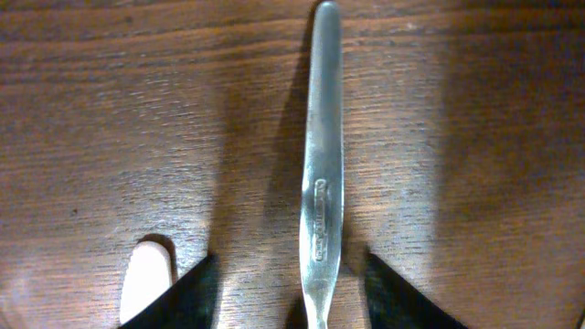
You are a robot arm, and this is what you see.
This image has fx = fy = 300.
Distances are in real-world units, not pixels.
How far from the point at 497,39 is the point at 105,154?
Roughly 4.1 inches.
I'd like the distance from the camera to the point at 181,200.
Roughly 3.5 inches.
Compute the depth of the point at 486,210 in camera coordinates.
Roughly 3.6 inches.
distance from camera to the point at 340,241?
Roughly 3.2 inches.
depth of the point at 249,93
Roughly 2.9 inches.
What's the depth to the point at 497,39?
Roughly 2.7 inches.
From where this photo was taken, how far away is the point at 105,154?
Roughly 3.2 inches.
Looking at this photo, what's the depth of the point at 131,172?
Roughly 3.3 inches.
